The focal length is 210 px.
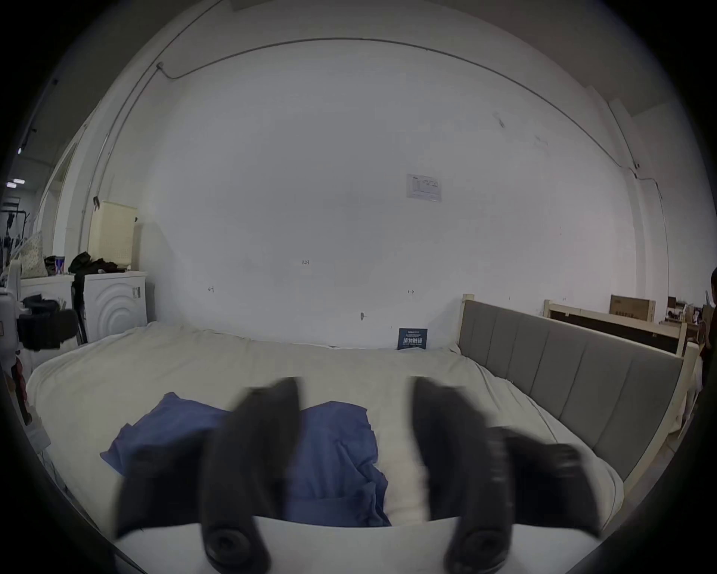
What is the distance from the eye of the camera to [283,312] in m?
1.16

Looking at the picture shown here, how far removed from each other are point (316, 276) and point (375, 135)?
949mm

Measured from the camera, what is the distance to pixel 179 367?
58.9 cm

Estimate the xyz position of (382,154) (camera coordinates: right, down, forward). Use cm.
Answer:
(14.8, -81.0, 112.1)

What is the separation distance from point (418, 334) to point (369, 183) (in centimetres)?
93.0

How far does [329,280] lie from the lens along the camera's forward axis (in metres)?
1.17

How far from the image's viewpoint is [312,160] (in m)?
1.11

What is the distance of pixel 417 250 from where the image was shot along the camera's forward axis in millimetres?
1174

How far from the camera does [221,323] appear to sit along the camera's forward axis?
3.772ft

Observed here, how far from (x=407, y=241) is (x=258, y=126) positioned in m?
1.28

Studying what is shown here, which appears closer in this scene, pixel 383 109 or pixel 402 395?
pixel 402 395

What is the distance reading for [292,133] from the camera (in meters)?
1.08

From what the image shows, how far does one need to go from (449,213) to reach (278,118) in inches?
51.03

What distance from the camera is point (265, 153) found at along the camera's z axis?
1090mm

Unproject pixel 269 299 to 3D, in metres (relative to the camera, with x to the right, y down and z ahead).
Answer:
(-0.513, 0.071, 1.156)

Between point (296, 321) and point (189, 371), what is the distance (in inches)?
25.73

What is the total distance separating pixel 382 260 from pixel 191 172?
1.52 metres

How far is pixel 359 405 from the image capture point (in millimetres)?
585

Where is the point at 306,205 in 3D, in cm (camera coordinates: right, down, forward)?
(-29.6, -47.0, 113.1)

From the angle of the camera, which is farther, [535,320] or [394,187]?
[394,187]

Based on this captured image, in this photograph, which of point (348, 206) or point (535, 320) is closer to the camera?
point (535, 320)
